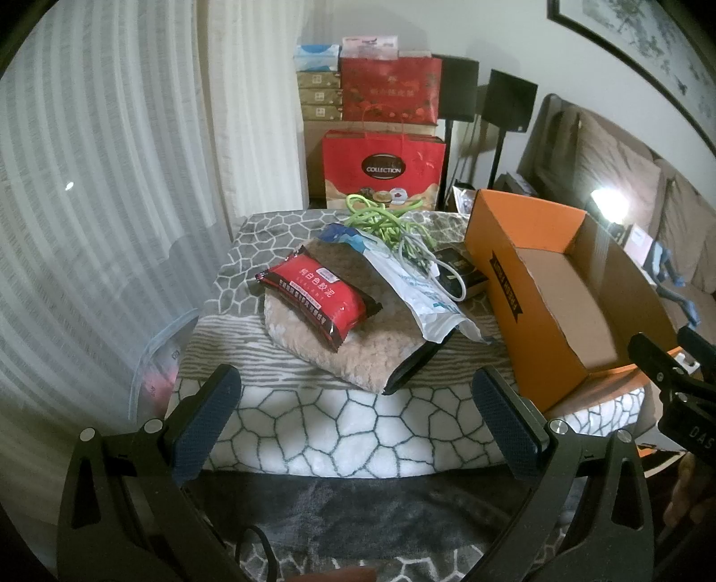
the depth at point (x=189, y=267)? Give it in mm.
~480 mm
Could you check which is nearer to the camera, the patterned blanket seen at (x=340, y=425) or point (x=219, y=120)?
the patterned blanket seen at (x=340, y=425)
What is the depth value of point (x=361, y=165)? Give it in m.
~0.692 m
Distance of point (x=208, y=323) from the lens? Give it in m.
~0.301 m
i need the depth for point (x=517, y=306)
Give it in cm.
~24.8 cm
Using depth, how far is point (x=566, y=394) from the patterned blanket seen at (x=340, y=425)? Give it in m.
~0.193 m
